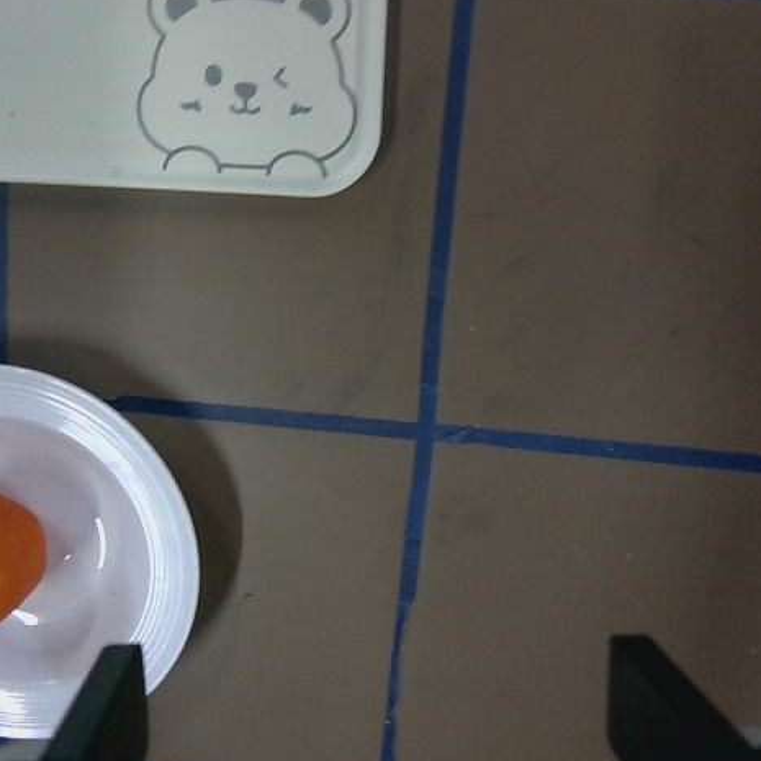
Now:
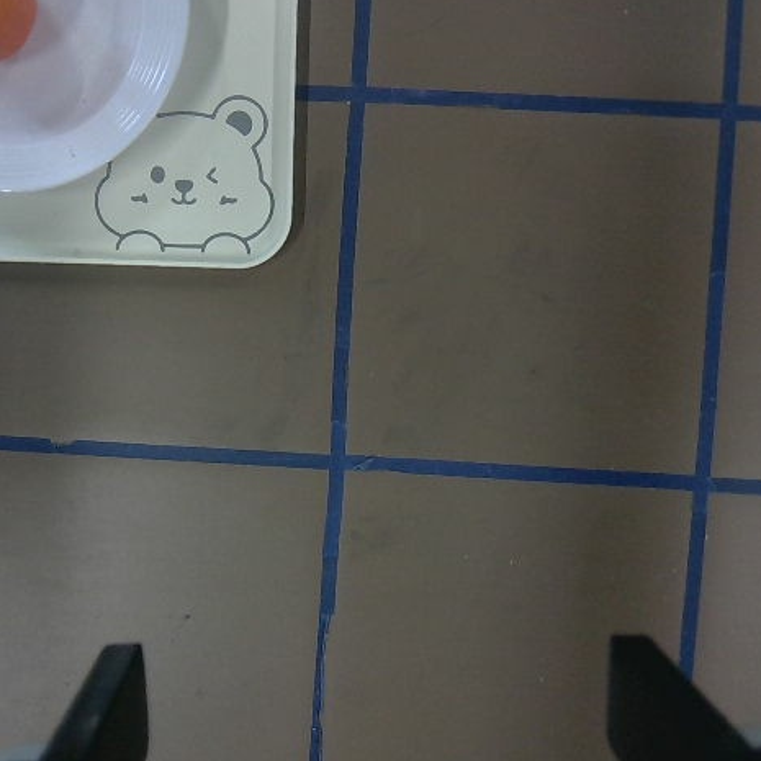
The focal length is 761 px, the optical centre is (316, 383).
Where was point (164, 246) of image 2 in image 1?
[221, 166]
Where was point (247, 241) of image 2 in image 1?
[324, 161]
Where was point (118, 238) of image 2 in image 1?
[166, 155]
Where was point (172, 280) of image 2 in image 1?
[232, 209]
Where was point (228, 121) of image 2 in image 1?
[301, 7]
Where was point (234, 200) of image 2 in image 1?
[308, 109]
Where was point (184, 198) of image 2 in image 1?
[245, 106]
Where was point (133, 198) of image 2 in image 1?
[183, 106]
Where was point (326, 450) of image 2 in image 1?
[412, 418]
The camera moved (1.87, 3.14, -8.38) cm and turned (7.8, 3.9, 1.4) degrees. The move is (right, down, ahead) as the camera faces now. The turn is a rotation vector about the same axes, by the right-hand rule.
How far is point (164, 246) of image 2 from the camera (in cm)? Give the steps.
Match in image 1: (221, 166)
Lens distortion: small
Without the rotation = (221, 166) rotated by (-7.8, -3.9, -1.4) degrees = (167, 276)
Shift in y = 276 - 246 = 30 px
Pixels from centre = 276 - 383 = -107 px
Depth = (focal length * move down - pixels from centre * move ahead) / shift = (761 * 3.14 - (-107) * (-8.38)) / 30 = (2389.54 - 896.66) / 30 = 1492.88 / 30 = 49.8 cm
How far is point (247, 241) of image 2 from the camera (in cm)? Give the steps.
Match in image 1: (324, 161)
Lens distortion: small
Without the rotation = (324, 161) rotated by (-7.8, -3.9, -1.4) degrees = (269, 270)
Shift in y = 270 - 241 = 29 px
Pixels from centre = 270 - 383 = -113 px
Depth = (focal length * move down - pixels from centre * move ahead) / shift = (761 * 3.14 - (-113) * (-8.38)) / 29 = (2389.54 - 946.94) / 29 = 1442.6 / 29 = 49.7 cm
